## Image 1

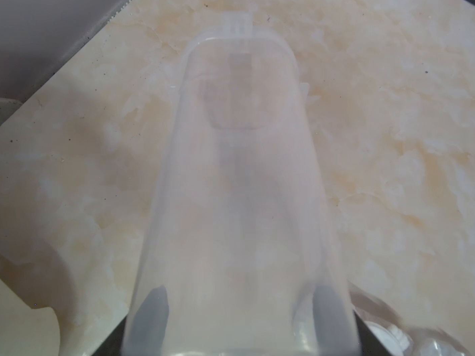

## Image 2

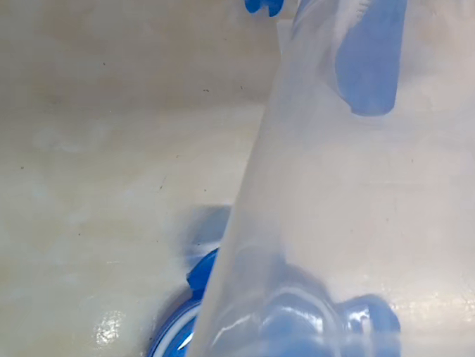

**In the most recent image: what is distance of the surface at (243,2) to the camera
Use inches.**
Close to 8.0 in.

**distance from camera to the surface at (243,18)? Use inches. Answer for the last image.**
Estimated at 8.1 in.

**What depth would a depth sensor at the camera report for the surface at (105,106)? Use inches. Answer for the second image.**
8.3 in or so.

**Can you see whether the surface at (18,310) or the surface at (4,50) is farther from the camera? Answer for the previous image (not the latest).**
The surface at (4,50), I'd say.

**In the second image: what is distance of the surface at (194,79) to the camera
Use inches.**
Close to 8.2 in.

